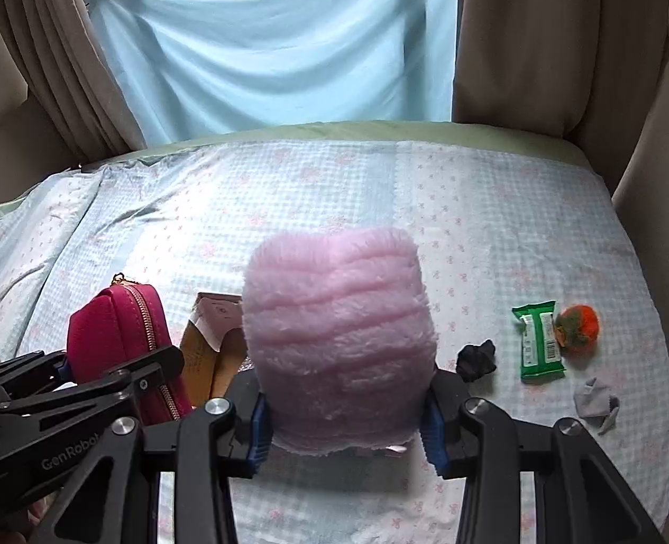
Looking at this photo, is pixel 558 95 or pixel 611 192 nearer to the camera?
pixel 558 95

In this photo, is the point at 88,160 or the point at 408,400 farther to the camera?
the point at 88,160

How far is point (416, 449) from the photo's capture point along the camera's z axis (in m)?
0.37

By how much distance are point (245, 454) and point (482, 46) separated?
83.4cm

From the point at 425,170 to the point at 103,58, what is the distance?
1158 millimetres

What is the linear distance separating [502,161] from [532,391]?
48.8cm

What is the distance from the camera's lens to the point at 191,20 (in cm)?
73.7

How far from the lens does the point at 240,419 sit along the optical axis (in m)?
0.07

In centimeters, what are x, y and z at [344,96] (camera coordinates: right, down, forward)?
(2.8, -56.6, 94.4)

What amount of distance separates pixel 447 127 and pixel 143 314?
0.77 metres

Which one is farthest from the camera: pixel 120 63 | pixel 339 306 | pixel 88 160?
pixel 88 160

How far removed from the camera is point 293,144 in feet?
2.48

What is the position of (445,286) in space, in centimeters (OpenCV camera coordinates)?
(17.6, 2.3, 49.5)

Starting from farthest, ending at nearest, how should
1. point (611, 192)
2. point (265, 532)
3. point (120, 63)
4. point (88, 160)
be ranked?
point (88, 160) → point (120, 63) → point (611, 192) → point (265, 532)

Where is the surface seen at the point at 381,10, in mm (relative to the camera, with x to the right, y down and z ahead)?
(126, -733, 690)

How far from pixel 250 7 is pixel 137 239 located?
74.3 centimetres

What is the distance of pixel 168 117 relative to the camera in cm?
108.4

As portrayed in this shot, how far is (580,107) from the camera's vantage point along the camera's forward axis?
56.8 centimetres

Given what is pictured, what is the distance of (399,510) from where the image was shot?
32.5 centimetres

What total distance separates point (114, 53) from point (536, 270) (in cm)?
151.0

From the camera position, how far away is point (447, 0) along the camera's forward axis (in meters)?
0.62

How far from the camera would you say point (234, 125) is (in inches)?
42.36

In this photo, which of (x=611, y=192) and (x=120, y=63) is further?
(x=120, y=63)
